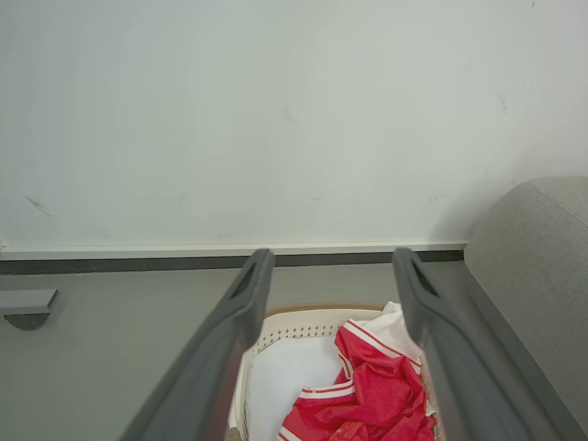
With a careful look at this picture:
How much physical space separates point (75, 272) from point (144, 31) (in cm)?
54.2

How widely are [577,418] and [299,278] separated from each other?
0.572m

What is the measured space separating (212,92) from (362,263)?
53.4cm

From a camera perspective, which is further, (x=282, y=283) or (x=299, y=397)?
(x=282, y=283)

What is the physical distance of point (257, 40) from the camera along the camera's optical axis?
0.487 metres

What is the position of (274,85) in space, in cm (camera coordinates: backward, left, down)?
(-52.8, 3.2, -23.2)

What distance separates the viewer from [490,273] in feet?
1.874

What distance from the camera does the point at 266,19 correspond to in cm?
47.2

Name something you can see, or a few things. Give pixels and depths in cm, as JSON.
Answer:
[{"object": "clothing", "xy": [373, 398], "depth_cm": 39.2}]

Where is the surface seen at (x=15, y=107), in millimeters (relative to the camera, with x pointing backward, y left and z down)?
(-513, 449, -182)

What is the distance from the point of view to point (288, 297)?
0.687 m

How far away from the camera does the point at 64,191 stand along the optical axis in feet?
1.988

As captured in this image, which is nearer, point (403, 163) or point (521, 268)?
point (521, 268)

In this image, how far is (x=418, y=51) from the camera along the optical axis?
20.10 inches

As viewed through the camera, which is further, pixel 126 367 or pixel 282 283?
pixel 282 283

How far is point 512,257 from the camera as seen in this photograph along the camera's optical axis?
1.707 feet

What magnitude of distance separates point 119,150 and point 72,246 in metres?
0.267

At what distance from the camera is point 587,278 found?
15.23 inches
